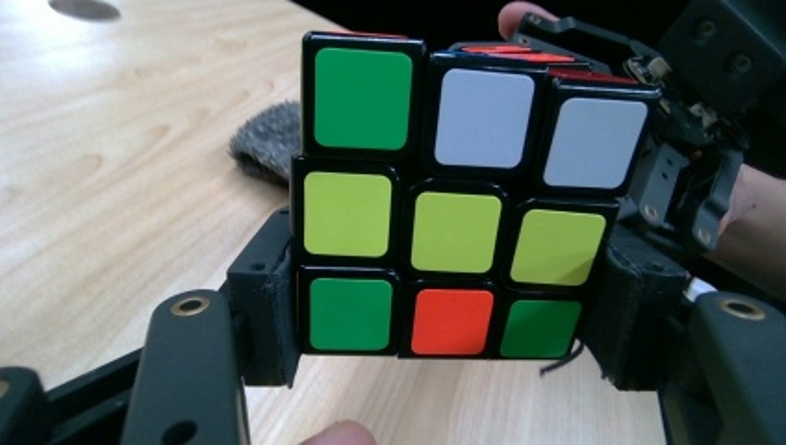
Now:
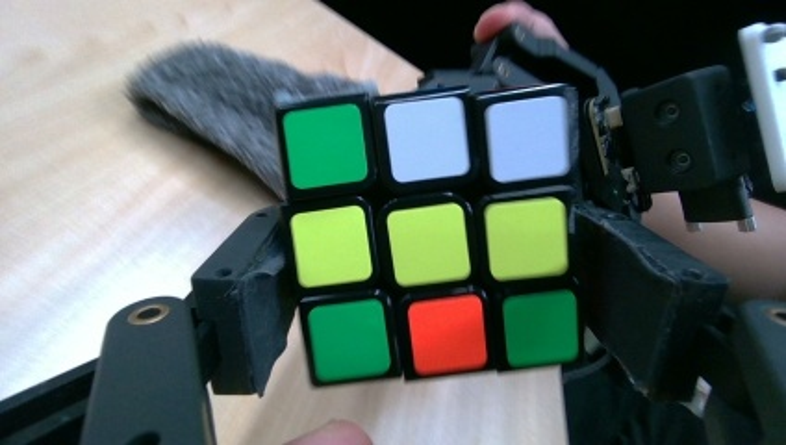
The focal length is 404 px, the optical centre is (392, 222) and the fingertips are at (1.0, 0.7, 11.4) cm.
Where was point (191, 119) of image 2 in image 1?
[280, 168]
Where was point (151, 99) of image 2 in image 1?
[247, 153]
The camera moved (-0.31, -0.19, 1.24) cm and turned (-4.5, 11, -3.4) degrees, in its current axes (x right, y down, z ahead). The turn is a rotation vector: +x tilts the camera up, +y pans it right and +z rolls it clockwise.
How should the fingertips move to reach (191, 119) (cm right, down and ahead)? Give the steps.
Match in image 1: (280, 168)
Lens distortion: small
With the camera's turn undone = (280, 168) rotated by (4.5, -11, 3.4) degrees = (193, 120)
Disparity in x = 193 − 191 = 2 px, too small to triangulate
Depth ≈ 20.8 cm
Right of the camera = (x − centre x) × depth ÷ focal length = (191 − 392) × 20.8 ÷ 404 = -10.3 cm
Down from the camera = (y − centre y) × depth ÷ focal length = (119 − 222) × 20.8 ÷ 404 = -5.3 cm
Offset = (right, down, depth) − fingertips = (-10.3, -5.3, 20.8) − (1.0, 0.7, 11.4) = (-11.3, -6.0, 9.4) cm
Between the fingers? no
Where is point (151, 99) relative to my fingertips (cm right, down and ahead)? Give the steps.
Match in image 1: (247, 153)
Lens distortion: small
With the camera's turn undone = (247, 153) rotated by (4.5, -11, 3.4) degrees = (154, 99)
Disparity in x = 154 − 151 = 3 px, too small to triangulate
Depth ≈ 21.2 cm
Right of the camera ≈ -12.8 cm
Down from the camera ≈ -6.5 cm
Offset = (right, down, depth) − fingertips = (-12.8, -6.5, 21.2) − (1.0, 0.7, 11.4) = (-13.8, -7.2, 9.8) cm
Between the fingers? no
